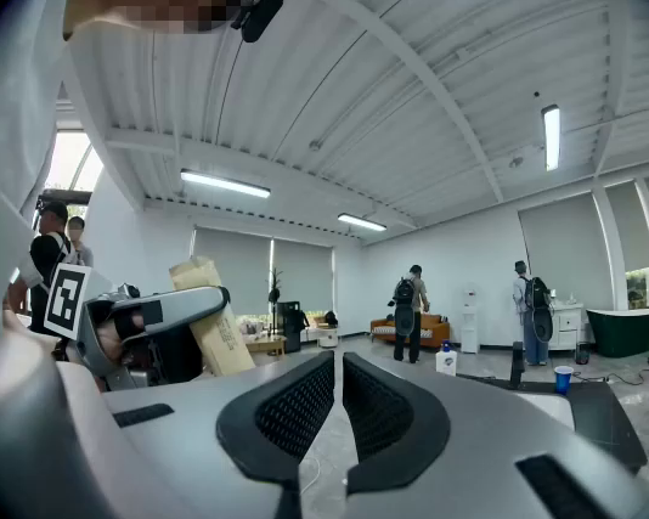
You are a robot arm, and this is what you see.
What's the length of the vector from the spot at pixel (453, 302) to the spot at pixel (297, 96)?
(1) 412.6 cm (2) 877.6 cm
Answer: 1
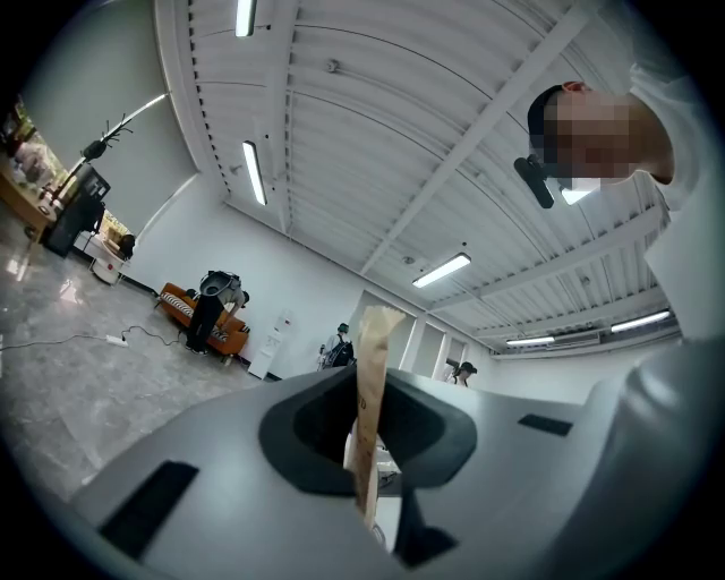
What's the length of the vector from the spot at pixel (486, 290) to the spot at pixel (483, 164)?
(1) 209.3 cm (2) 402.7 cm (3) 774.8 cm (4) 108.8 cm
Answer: 1
